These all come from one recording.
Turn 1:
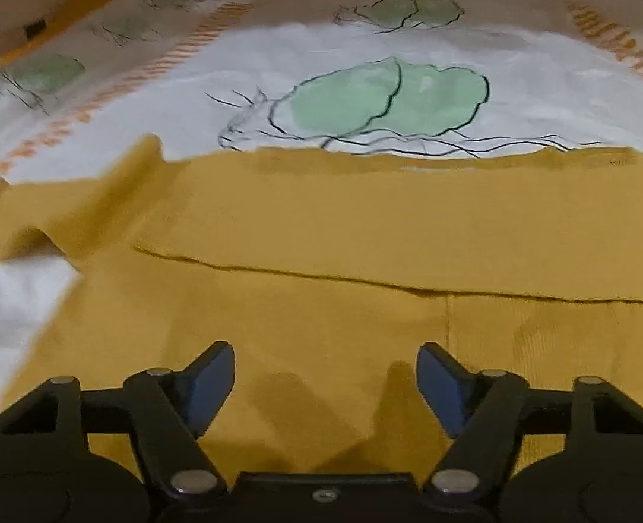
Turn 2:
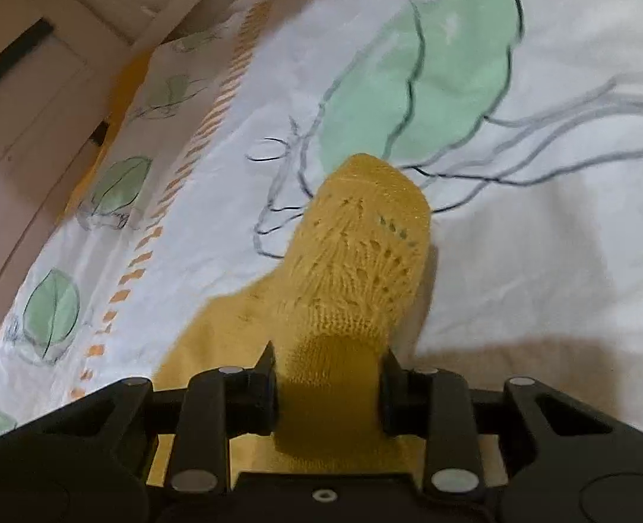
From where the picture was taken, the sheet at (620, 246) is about 0.13 meters away.
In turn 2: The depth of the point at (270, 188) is 0.42 meters.
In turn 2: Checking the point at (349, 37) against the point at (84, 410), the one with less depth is the point at (84, 410).
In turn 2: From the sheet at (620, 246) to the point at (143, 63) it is 1.25 meters.
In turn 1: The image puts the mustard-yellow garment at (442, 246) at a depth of 0.22 meters.
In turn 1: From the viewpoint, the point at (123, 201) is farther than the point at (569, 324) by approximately 0.12 meters.
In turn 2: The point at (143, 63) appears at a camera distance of 1.08 meters.
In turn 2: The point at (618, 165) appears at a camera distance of 0.15 meters.
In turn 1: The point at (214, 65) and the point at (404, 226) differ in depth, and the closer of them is the point at (404, 226).
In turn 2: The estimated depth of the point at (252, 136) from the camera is 0.53 meters.
